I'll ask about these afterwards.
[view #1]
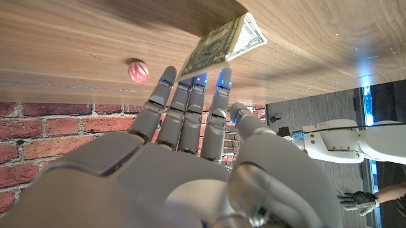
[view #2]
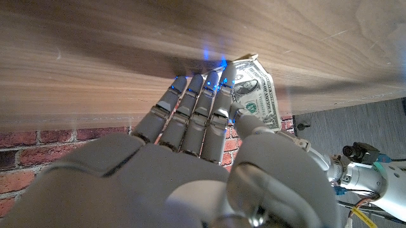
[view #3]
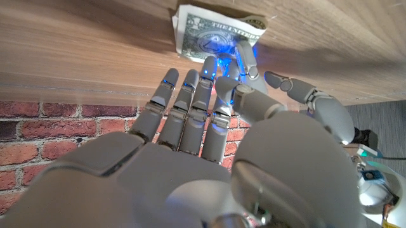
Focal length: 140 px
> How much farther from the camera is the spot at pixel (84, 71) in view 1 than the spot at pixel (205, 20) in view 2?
18.0 cm
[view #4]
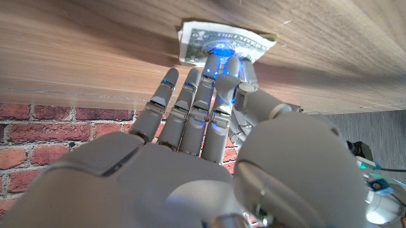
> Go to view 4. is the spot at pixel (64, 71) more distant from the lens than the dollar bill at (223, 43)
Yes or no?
Yes
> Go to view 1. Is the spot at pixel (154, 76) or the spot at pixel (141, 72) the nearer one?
The spot at pixel (141, 72)
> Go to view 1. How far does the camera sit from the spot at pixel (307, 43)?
22.0 cm
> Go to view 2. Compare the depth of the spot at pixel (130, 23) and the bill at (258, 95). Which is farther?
The bill at (258, 95)
